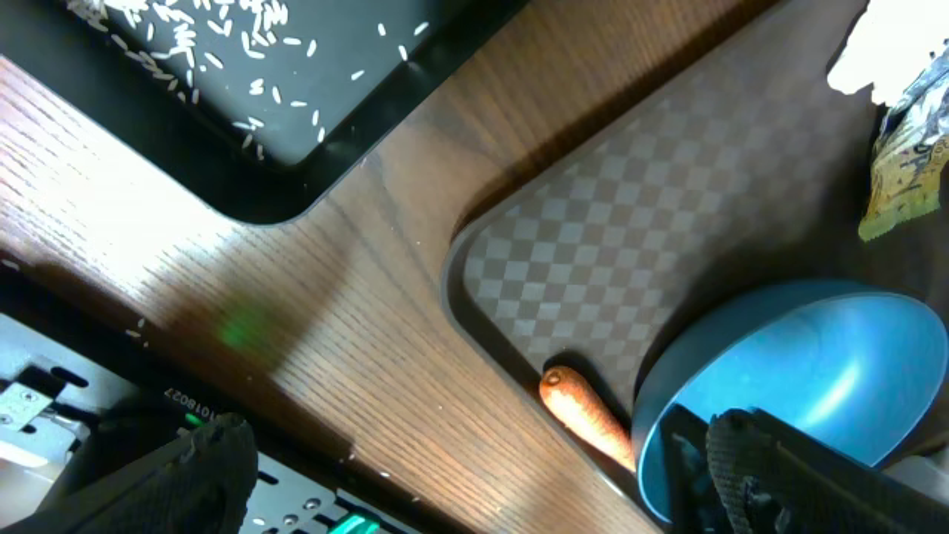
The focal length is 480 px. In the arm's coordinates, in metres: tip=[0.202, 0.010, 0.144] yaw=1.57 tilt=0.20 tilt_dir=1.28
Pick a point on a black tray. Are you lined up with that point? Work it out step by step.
Black tray: pixel (261, 192)
Going straight down, the gripper lands at: (414, 182)
Offset right in the picture ≈ -0.064 m
Offset up in the picture ≈ 0.006 m (measured parallel to the ground, though from here the point appears below the landing spot)
Picture right, in the arm's axes = (cos(yaw), sin(yaw)) = (cos(1.57), sin(1.57)) = (0.001, 1.000)
Picture up, in the arm's axes = (-sin(yaw), cos(yaw)) = (-1.000, 0.001)
Move = offset right · picture right + offset up · picture up = -0.064 · (0.001, 1.000) + 0.006 · (-1.000, 0.001) = (-0.006, -0.064) m
New position = tip + move = (0.202, 0.010) + (-0.006, -0.064) = (0.196, -0.054) m
Distance to move = √((-0.006)² + (-0.064)²) = 0.064 m
Lined up (within 0.02 m)? 0.064 ≥ 0.02, so no
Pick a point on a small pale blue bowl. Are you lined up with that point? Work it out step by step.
Small pale blue bowl: pixel (822, 350)
Going straight down, the gripper lands at: (414, 182)
Offset right in the picture ≈ 0.271 m
Offset up in the picture ≈ -0.134 m
Picture right, in the arm's axes = (cos(yaw), sin(yaw)) = (cos(1.57), sin(1.57)) = (0.001, 1.000)
Picture up, in the arm's axes = (-sin(yaw), cos(yaw)) = (-1.000, 0.001)
Move = offset right · picture right + offset up · picture up = 0.271 · (0.001, 1.000) + (-0.134) · (-1.000, 0.001) = (0.134, 0.271) m
New position = tip + move = (0.202, 0.010) + (0.134, 0.271) = (0.336, 0.281) m
Distance to move = √(0.134² + 0.271²) = 0.302 m
Lined up (within 0.02 m)? 0.302 ≥ 0.02, so no
